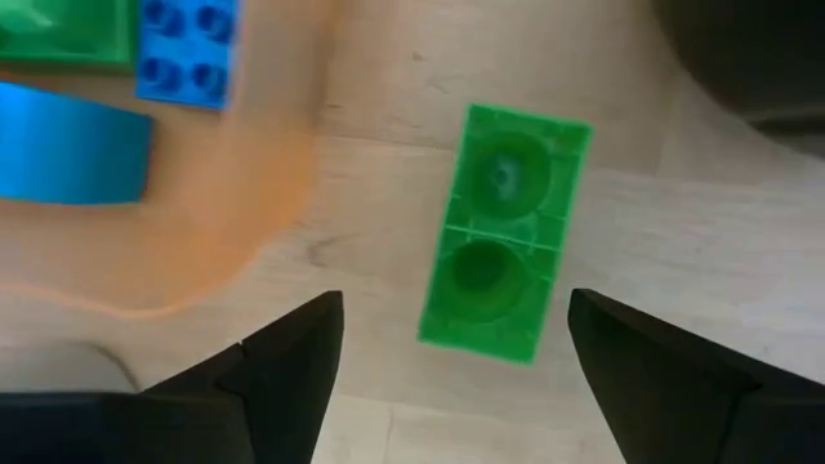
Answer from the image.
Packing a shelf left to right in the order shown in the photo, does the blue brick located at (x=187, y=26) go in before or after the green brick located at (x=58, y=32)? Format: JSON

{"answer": "after"}

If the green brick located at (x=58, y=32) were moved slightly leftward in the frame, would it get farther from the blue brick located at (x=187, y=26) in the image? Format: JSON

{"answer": "yes"}

